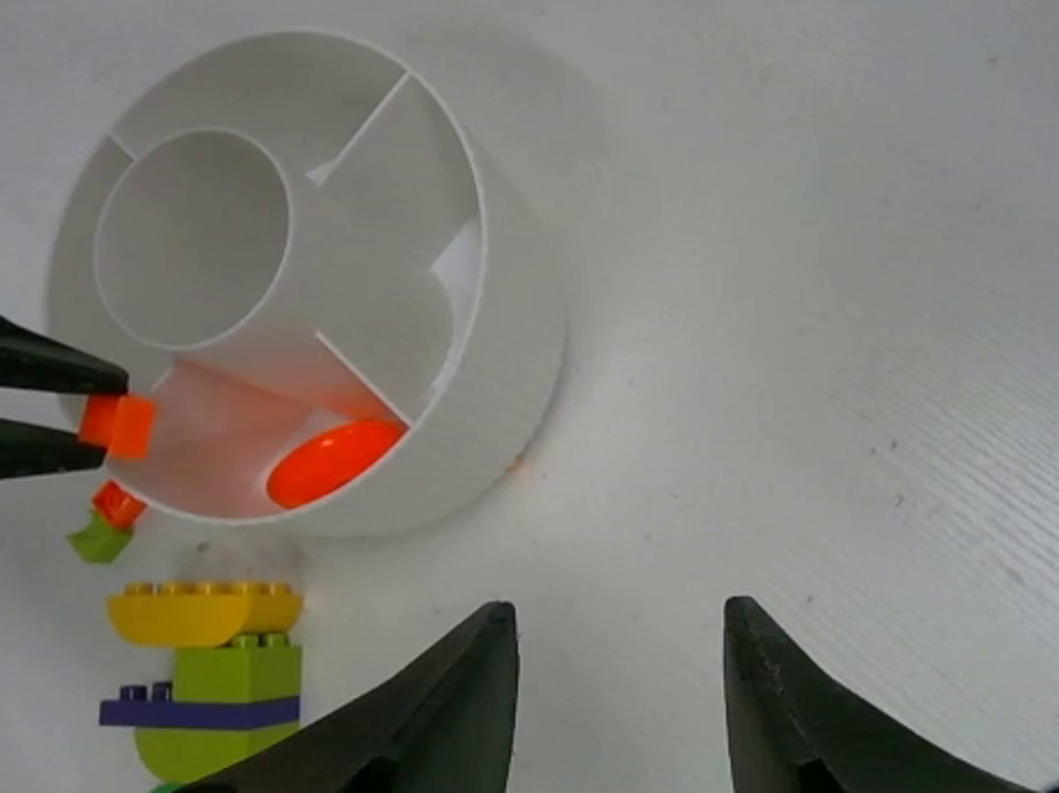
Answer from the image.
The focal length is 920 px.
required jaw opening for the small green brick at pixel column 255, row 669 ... 0.022 m
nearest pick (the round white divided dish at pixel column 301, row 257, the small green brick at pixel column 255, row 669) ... the round white divided dish
